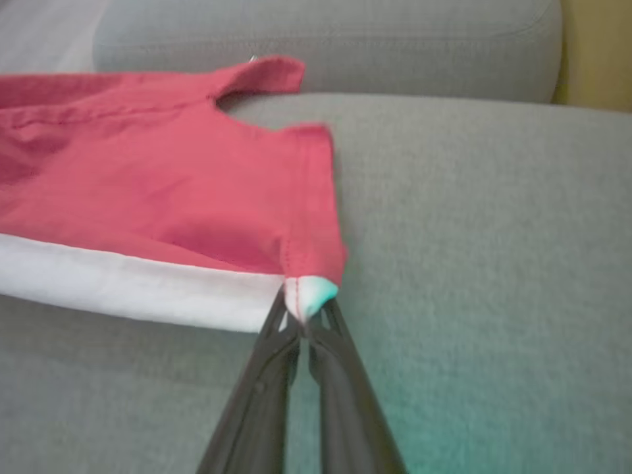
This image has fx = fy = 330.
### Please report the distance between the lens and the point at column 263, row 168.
roughly 192 millimetres

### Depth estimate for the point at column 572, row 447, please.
roughly 105 millimetres

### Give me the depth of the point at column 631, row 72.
roughly 282 millimetres

